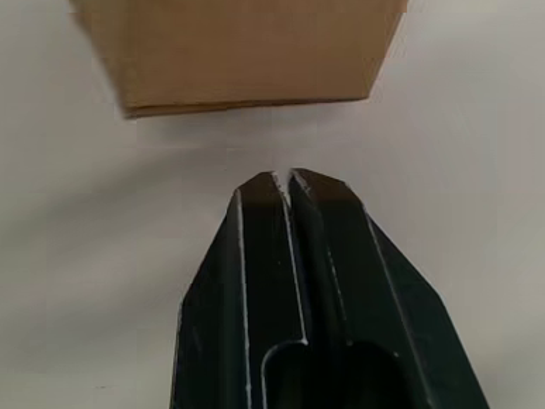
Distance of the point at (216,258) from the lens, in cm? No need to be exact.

7 cm

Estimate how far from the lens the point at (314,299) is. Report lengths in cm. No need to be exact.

7 cm

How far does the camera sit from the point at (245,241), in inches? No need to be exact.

3 in

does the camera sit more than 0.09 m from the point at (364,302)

no

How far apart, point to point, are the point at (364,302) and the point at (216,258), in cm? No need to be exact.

2 cm

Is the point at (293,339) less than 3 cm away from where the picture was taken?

no

